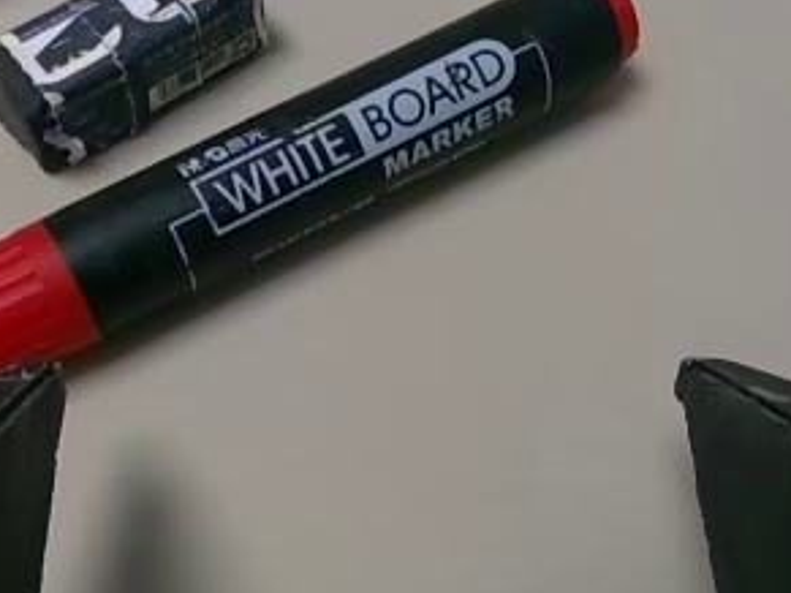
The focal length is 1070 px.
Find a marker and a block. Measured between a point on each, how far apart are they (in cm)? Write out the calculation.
Marker: pixel (305, 178), depth ≈ 14.3 cm
Block: pixel (126, 50), depth ≈ 15.4 cm
Offset in the image plane ≈ 3.3 cm
Depth offset = 15.4 - 14.3 = 1.1 cm
Distance = √(offset in the image plane² + depth offset²) = √(3.3² + 1.1²) = 3.5 cm
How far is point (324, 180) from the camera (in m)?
0.144
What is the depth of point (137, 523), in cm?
13.9
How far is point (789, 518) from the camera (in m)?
0.097
